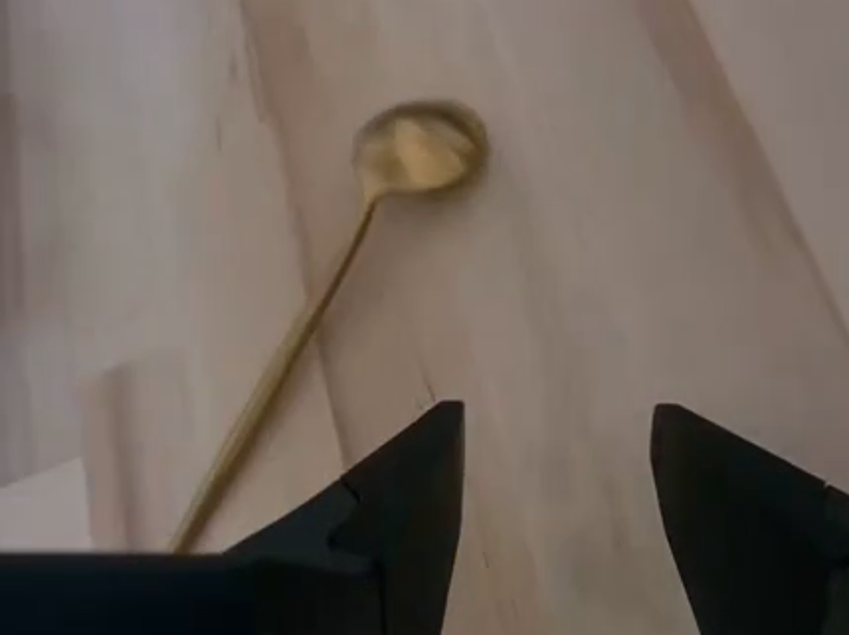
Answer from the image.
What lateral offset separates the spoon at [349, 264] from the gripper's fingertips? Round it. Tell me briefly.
Roughly 0.06 metres left.
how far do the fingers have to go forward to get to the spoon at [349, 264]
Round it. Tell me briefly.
0.10 metres more.
